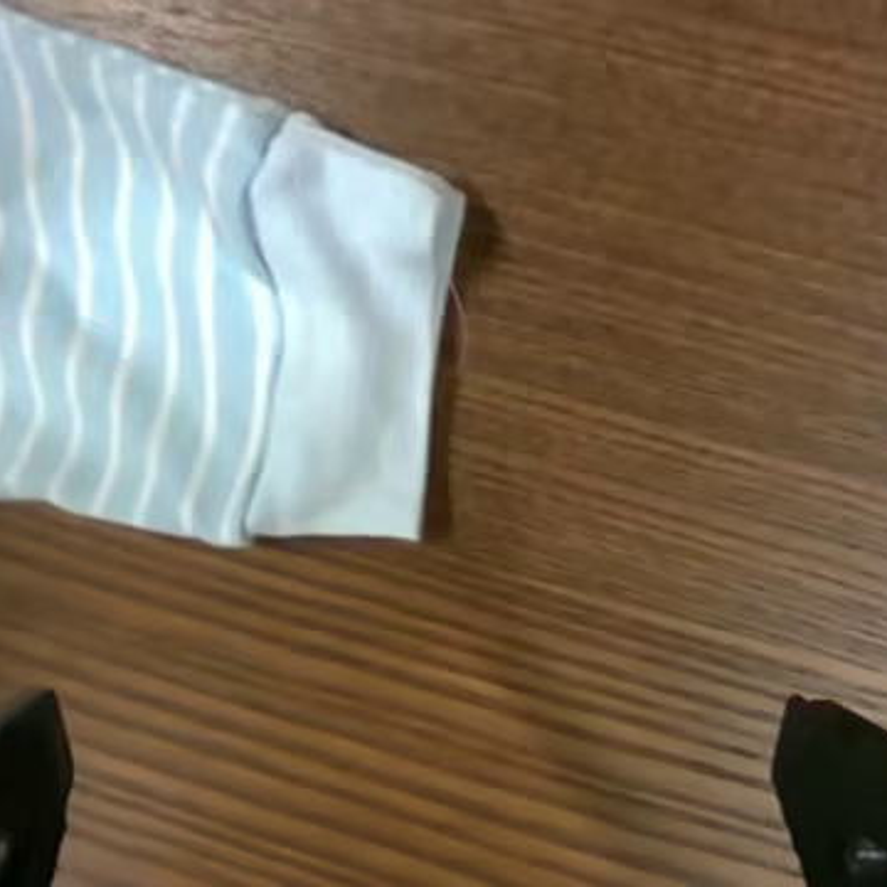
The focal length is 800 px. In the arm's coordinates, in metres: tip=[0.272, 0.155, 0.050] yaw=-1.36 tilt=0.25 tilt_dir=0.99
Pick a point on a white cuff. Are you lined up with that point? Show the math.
White cuff: at (358, 218)
Going straight down, the gripper lands at: (498, 541)
Gap right in the image ≈ -0.025 m
Gap up in the image ≈ 0.060 m
Image right, in the arm's axes = (cos(yaw), sin(yaw)) = (cos(-1.36), sin(-1.36)) = (0.209, -0.978)
Image up, in the arm's axes = (-sin(yaw), cos(yaw)) = (0.978, 0.209)
Move = gap right × image right + gap up × image up = -0.025 × (0.209, -0.978) + 0.060 × (0.978, 0.209) = (0.053, 0.037) m
New position = tip + move = (0.272, 0.155) + (0.053, 0.037) = (0.325, 0.192) m
Length of the move = √(0.053² + 0.037²) = 0.065 m
Lined up (within 0.02 m)? 0.065 ≥ 0.02, so no
